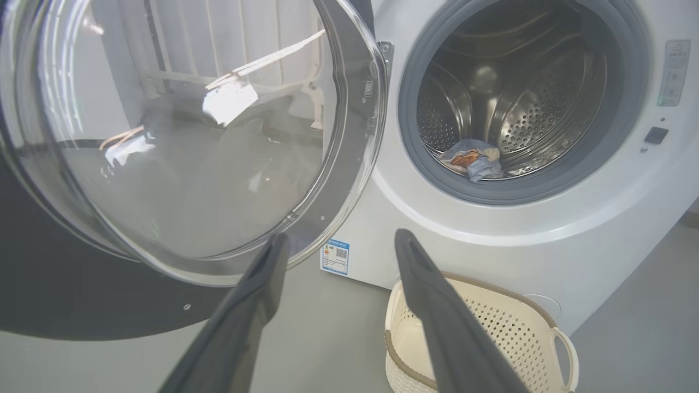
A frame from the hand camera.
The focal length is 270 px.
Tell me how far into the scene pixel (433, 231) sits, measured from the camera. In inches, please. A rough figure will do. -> 20 in from the camera.
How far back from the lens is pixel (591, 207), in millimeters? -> Around 414 mm.
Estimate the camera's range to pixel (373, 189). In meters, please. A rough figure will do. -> Looks like 0.50 m.
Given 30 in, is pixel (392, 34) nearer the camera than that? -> Yep.
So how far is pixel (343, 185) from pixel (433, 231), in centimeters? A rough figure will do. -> Just about 26 cm.
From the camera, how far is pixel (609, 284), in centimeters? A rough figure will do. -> It's roughly 45 cm from the lens.
